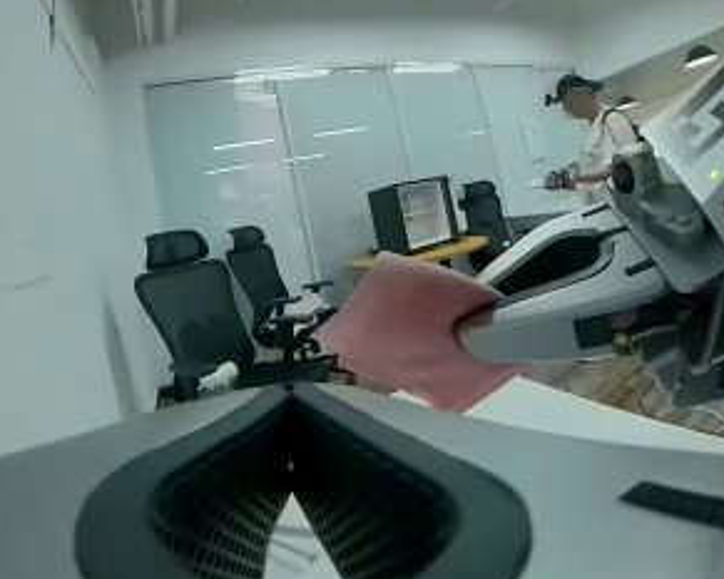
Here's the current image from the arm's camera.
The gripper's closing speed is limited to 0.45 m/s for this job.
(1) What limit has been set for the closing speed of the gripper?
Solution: 0.45 m/s.
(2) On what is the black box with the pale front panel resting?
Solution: On a yellow-orange table.
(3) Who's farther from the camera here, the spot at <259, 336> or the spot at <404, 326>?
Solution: spot at <259, 336>
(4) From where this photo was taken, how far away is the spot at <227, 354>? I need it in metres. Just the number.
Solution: 1.77
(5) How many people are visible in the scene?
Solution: One person.
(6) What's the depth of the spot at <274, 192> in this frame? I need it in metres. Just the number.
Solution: 2.83
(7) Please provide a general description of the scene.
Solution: The photo shows a bright indoor room with frosted glass panels, black office chairs and robotic equipment. A robot arm on the right is next to a piece of reddish-pink material, while the dark jaws of a gripper fill the foreground. A person wearing a dark cap stands in the background on the right.
